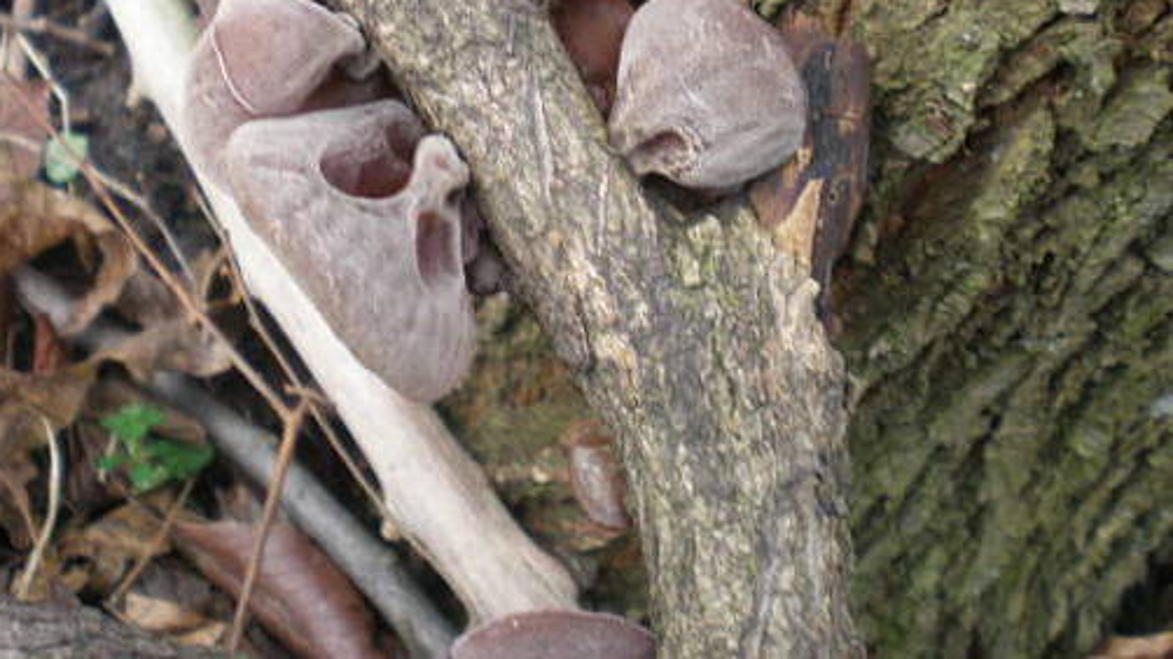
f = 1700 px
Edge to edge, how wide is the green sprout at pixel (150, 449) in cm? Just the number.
2.5
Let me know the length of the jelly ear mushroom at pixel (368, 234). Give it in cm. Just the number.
5.0
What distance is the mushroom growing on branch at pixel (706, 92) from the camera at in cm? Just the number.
28.2
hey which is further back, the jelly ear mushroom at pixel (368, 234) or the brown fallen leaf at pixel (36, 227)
brown fallen leaf
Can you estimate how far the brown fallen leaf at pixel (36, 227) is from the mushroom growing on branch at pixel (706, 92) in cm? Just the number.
18.8
